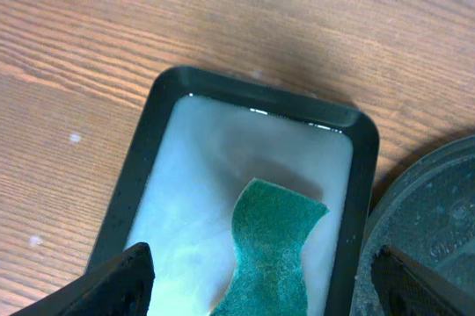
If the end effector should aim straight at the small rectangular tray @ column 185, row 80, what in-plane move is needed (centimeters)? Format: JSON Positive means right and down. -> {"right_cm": -6.7, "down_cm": -2.5}
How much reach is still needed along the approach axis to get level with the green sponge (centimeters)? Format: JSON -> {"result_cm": 10.5}
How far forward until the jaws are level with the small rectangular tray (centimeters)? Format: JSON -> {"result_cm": 17.8}
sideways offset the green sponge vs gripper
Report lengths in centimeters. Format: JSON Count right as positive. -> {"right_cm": 1.0}
